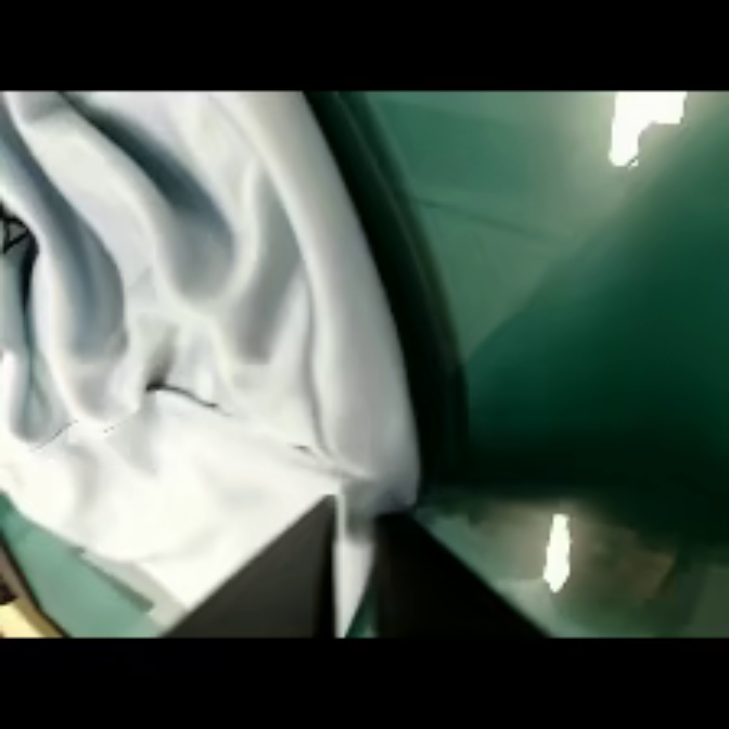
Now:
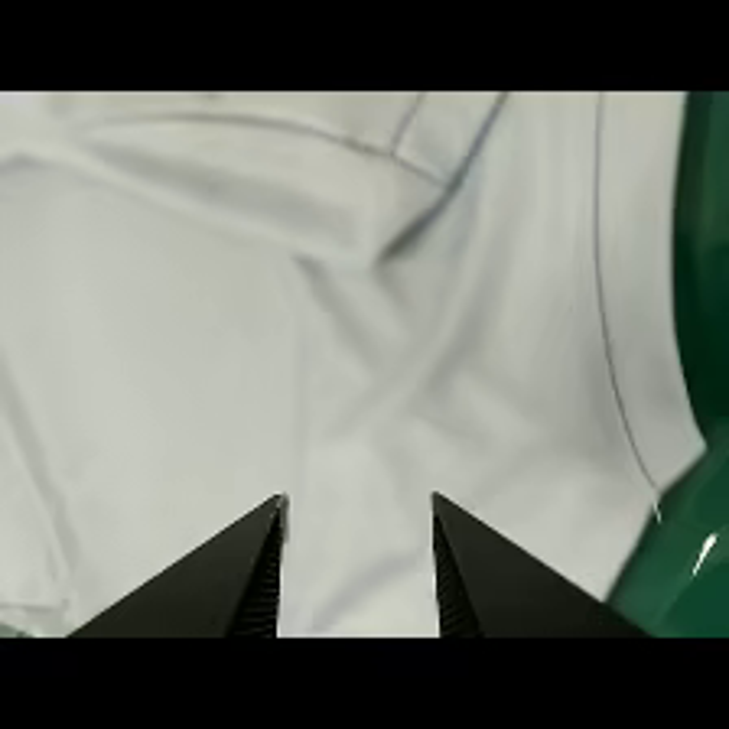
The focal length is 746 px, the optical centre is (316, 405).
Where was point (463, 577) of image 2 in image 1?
on the gripper
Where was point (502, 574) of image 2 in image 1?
on the gripper
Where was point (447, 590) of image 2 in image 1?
on the gripper
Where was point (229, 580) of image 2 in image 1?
on the gripper
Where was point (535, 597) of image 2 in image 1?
on the gripper
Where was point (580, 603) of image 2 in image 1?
on the gripper
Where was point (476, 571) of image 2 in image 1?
on the gripper
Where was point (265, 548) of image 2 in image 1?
on the gripper
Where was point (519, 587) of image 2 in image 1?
on the gripper
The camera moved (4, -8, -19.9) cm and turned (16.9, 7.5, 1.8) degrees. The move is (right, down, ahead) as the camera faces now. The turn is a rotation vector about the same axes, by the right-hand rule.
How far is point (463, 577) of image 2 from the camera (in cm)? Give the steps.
Match in image 1: it moves with the camera, so can't triangulate
Depth by eye ≈ 13.2 cm
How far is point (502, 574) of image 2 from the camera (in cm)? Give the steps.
Match in image 1: it moves with the camera, so can't triangulate
Depth by eye ≈ 12.2 cm
